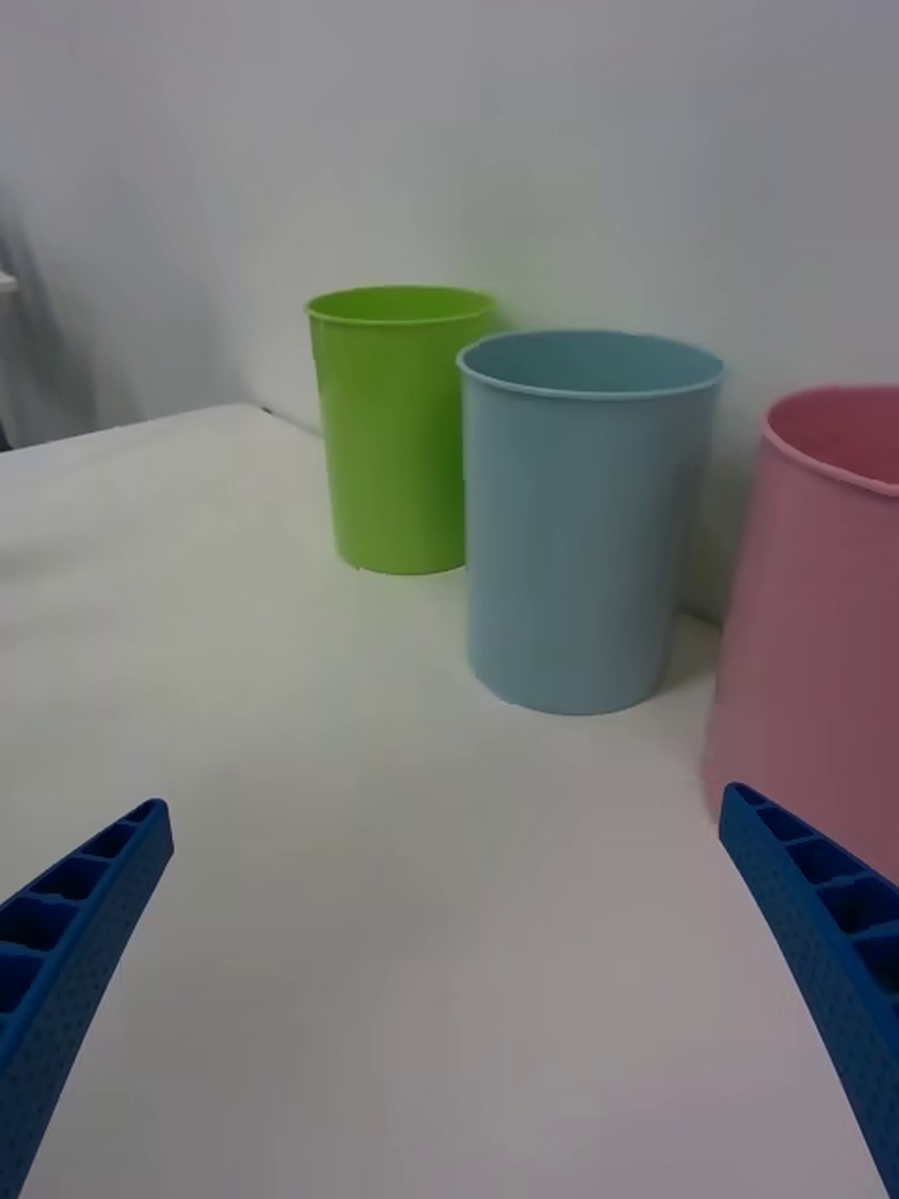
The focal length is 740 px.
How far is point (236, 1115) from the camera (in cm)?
29.7
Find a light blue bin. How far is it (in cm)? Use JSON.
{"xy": [581, 484], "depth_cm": 41.2}
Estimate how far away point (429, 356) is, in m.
0.568
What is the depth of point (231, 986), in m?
0.343
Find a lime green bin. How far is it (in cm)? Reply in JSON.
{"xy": [388, 381], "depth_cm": 57.7}
